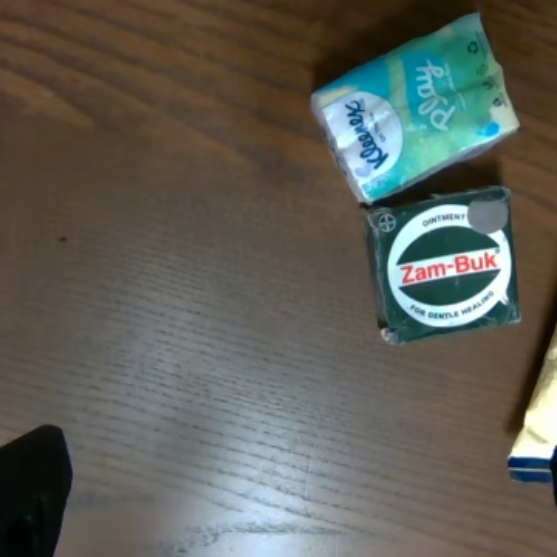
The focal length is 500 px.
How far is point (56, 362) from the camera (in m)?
0.253
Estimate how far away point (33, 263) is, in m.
0.243
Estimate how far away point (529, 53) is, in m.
0.231
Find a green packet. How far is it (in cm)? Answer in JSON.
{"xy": [415, 110], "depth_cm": 20.3}
